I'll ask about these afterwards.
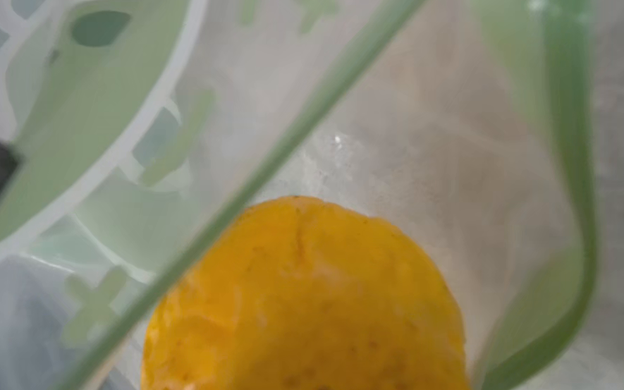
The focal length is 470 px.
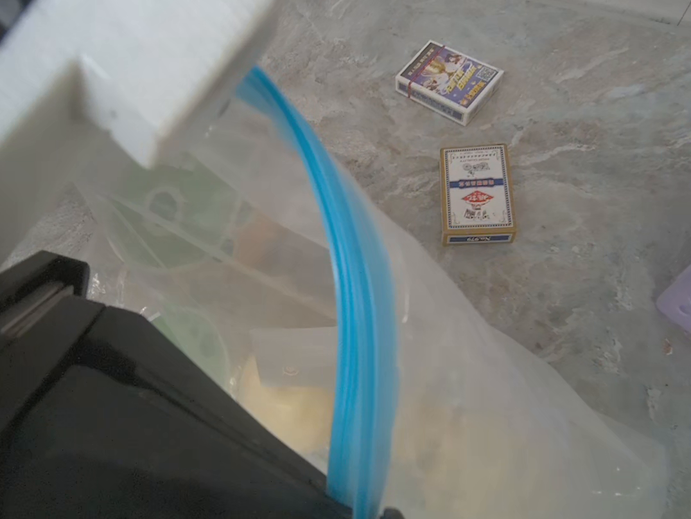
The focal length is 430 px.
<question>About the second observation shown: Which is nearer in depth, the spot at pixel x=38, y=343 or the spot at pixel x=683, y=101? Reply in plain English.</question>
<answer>It's the spot at pixel x=38, y=343.</answer>
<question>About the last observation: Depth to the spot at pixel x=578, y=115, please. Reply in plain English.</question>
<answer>452 millimeters or so.</answer>
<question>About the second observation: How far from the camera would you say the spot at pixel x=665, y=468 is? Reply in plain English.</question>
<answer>It's about 312 millimeters away.</answer>
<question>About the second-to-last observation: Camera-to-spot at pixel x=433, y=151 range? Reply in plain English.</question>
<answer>Somewhere near 132 millimeters.</answer>
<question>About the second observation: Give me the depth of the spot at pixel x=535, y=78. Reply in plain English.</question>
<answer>About 480 millimeters.</answer>
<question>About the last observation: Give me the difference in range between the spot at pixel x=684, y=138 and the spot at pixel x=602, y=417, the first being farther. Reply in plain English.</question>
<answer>The spot at pixel x=684, y=138 is 97 millimeters farther back.</answer>
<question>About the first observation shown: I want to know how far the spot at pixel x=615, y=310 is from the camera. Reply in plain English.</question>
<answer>That's 109 millimeters.</answer>
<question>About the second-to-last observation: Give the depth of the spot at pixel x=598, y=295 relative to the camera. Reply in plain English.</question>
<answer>111 millimeters, roughly.</answer>
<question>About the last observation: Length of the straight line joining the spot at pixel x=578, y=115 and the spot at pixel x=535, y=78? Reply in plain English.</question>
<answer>61 millimeters</answer>
